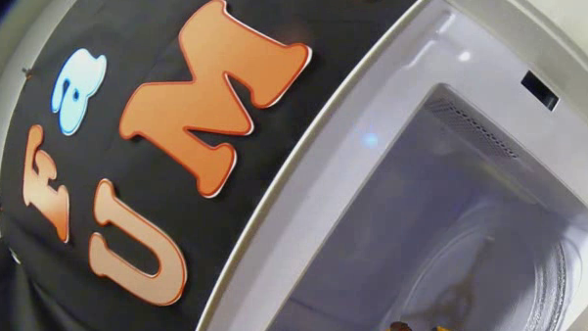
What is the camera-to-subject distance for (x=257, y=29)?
0.57 m

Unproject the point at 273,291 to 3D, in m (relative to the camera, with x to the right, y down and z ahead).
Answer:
(-0.011, 0.055, 0.119)

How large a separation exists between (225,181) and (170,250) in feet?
0.73

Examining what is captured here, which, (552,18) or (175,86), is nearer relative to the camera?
(552,18)

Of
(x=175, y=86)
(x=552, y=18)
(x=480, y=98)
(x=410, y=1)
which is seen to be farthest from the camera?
(x=175, y=86)

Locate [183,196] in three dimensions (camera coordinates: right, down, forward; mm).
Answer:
(-229, 62, 623)

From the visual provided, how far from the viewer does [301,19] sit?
1.834 ft

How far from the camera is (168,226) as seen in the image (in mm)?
638

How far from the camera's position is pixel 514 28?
0.09 metres

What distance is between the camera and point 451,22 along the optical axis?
10.5 centimetres

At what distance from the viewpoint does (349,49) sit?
552 mm

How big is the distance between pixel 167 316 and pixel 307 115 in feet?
2.09

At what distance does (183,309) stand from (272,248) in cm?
70.5

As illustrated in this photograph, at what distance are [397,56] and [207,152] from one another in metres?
0.54

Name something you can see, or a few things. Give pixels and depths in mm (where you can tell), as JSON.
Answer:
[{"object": "white microwave", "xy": [558, 22], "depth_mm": 77}, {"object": "glass turntable", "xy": [519, 286]}]

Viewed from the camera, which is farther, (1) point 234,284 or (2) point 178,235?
(2) point 178,235

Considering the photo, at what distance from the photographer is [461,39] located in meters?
0.10

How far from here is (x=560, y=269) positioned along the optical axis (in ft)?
0.52
